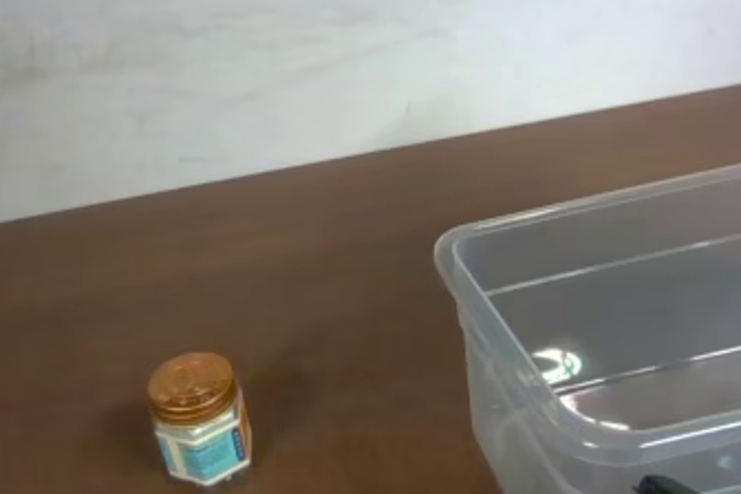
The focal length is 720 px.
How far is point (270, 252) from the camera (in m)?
0.514
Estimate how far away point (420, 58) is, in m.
0.598
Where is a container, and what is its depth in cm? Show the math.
Pixel: (192, 387)
Edge pixels: (186, 356), (214, 483)
Apparent size = sqrt((214 - 186)^2 + (483 - 356)^2) = 130 px
True size ≈ 6.0 cm
Depth = focal length * true size / apparent size = 720 * 6.0 / 130 = 33.2 cm
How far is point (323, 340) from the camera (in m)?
0.417
